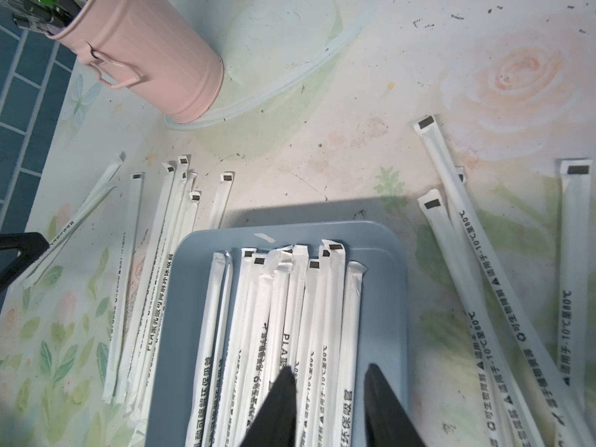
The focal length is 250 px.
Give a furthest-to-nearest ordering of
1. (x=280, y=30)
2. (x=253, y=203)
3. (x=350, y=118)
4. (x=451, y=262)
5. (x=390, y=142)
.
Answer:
(x=280, y=30) → (x=253, y=203) → (x=350, y=118) → (x=390, y=142) → (x=451, y=262)

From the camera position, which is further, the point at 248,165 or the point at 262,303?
the point at 248,165

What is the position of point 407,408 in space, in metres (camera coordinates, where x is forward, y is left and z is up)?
(0.147, -0.068, -0.107)

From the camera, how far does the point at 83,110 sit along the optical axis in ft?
1.52

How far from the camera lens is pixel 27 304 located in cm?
40.8

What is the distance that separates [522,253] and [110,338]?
399 millimetres

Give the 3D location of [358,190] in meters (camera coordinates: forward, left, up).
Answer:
(0.201, -0.050, 0.024)

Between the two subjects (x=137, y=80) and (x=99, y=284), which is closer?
(x=137, y=80)

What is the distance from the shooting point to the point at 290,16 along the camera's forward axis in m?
0.28

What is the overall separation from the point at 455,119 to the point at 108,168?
43.4cm

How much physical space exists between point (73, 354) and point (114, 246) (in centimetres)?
12.9

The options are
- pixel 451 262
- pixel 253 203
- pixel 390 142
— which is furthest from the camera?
pixel 253 203

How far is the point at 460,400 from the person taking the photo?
0.14 m

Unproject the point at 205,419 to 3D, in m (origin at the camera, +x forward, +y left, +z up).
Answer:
(0.208, 0.074, -0.149)

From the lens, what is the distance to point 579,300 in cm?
12.4

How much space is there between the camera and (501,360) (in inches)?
5.30

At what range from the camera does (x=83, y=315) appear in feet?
1.11

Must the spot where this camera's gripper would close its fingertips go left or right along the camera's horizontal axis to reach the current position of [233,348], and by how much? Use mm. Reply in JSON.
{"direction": "left", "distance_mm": 62}

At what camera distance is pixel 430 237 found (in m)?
0.17

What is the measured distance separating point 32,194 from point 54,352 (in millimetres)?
328

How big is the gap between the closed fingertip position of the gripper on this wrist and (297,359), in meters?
0.10

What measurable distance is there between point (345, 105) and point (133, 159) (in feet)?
0.97

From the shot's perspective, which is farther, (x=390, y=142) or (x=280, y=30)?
(x=280, y=30)

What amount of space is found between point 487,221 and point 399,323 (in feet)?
0.28

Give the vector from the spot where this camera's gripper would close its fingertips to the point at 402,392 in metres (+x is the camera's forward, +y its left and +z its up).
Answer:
(0.055, -0.055, -0.045)

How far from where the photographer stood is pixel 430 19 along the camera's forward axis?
0.671 feet

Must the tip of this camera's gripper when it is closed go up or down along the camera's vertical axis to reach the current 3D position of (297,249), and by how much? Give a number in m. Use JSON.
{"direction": "up", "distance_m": 0.034}
